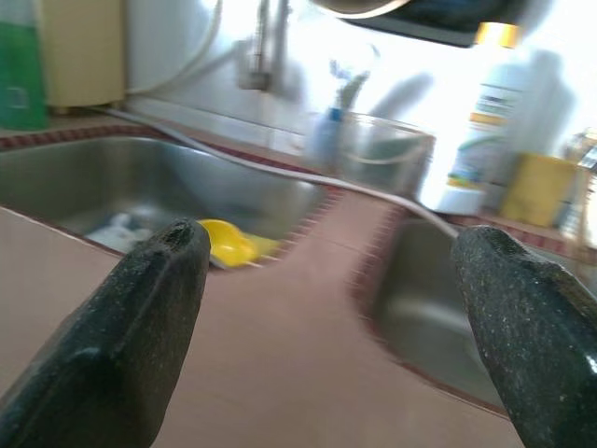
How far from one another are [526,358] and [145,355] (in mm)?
69

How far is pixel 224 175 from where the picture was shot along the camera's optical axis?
24.03 inches

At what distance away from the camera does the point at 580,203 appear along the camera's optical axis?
1.560ft

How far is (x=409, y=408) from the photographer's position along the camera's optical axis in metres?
0.197

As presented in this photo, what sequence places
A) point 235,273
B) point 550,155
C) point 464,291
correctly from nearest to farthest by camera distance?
point 464,291 < point 235,273 < point 550,155

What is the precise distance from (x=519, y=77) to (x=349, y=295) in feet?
1.117

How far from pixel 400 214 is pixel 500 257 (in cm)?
41.0

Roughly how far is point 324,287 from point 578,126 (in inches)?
17.45

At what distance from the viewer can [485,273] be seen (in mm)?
85

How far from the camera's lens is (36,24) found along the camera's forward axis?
20.92 inches

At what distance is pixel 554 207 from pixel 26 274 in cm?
59.0

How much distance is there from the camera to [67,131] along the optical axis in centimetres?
56.7

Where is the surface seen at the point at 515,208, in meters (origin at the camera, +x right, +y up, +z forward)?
(0.303, 0.013, 0.522)

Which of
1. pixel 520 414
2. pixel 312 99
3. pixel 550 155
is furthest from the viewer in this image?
pixel 312 99

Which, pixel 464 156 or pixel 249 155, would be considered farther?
pixel 249 155

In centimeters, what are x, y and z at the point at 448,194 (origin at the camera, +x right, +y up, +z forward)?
(19.4, 3.0, 48.5)

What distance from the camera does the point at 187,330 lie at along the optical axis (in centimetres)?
8.4

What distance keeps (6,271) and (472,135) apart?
47.4 cm

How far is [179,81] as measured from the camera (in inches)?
27.32

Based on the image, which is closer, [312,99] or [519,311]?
[519,311]

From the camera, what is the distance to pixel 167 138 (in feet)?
2.119

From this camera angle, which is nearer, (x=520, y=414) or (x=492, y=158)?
(x=520, y=414)

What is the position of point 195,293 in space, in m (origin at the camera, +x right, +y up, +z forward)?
(-0.024, -0.018, 0.089)
